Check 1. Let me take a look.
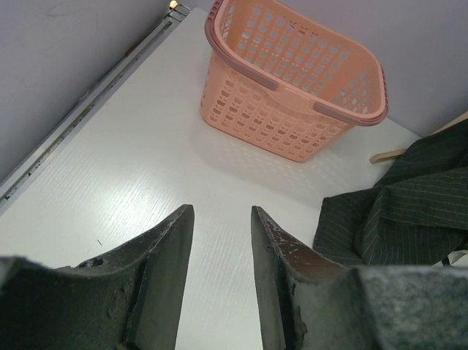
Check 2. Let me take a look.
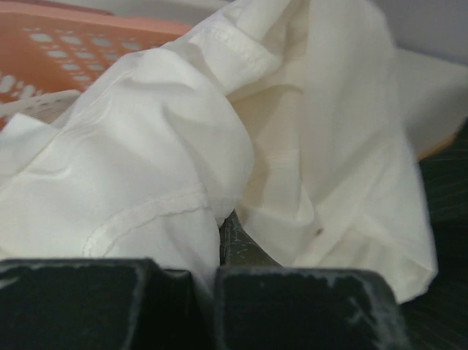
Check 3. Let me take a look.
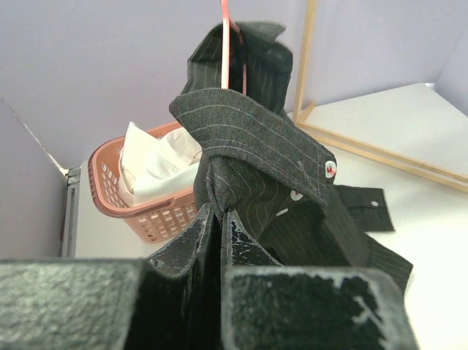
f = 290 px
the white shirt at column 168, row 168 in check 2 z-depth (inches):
4
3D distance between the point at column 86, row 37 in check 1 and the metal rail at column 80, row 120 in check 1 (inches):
5
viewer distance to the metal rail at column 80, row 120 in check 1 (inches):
18
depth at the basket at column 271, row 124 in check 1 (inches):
18
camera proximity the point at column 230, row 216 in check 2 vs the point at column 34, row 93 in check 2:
point at column 230, row 216 in check 2
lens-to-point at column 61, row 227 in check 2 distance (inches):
4
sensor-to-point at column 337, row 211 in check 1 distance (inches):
20
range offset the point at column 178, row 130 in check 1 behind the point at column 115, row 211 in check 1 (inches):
4
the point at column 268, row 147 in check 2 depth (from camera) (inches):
7
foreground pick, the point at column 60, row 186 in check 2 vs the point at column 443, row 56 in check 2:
point at column 60, row 186 in check 2
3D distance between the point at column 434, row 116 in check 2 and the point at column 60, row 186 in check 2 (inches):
18
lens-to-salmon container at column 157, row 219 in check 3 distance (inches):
21
